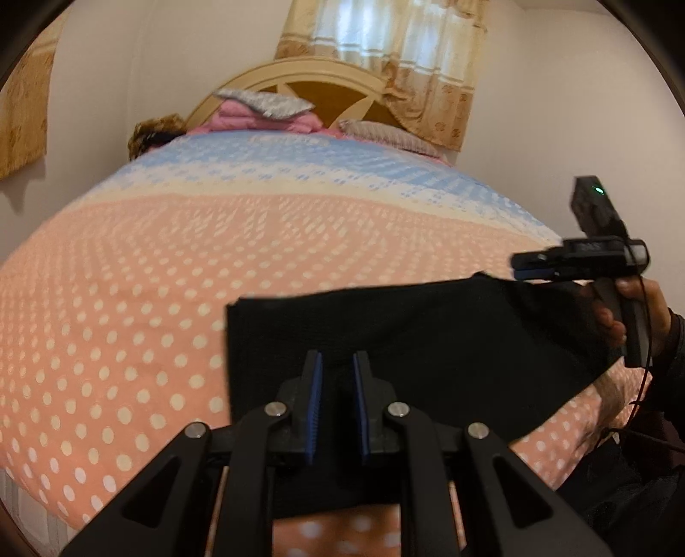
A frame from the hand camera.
Comparing how far point (504, 306) and point (147, 328) are from the camera, the farther is point (504, 306).
Point (463, 117) lies at roughly 61.9 in from the camera.
The estimated depth of point (486, 406) from the camera is 5.1 in.
From point (133, 234) to point (504, 306) it is 15.3 in.
